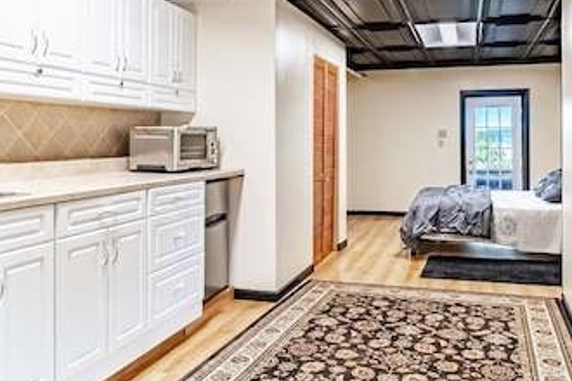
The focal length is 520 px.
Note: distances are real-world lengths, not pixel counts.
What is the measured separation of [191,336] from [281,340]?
62cm

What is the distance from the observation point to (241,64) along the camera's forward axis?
161 inches

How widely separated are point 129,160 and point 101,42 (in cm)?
99

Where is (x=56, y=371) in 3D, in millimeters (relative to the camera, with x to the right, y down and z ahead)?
(-967, 766, 2430)

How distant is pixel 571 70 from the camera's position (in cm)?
313

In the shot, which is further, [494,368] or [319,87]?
[319,87]

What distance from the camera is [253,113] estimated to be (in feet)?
13.4

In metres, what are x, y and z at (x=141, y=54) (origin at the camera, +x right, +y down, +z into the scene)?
(-0.95, -0.92, 3.52)

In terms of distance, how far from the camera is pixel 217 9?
411 cm

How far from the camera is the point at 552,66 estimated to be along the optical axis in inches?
284

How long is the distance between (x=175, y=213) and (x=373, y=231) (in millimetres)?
4280

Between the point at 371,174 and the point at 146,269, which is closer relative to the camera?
the point at 146,269

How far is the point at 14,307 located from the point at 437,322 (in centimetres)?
252

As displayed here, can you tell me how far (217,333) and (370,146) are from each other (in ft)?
17.9

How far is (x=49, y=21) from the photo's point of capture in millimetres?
2816

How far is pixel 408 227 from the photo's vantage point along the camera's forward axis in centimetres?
541

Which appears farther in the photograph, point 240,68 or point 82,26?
point 240,68

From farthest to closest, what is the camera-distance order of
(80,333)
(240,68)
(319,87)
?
(319,87) > (240,68) > (80,333)

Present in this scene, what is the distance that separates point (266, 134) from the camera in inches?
160

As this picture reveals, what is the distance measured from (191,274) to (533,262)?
11.8ft

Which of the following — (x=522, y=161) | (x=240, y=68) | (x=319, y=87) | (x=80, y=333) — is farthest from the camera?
(x=522, y=161)

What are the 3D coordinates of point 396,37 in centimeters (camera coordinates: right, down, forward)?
(125, -173, 559)

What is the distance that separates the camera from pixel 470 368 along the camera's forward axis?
282 centimetres
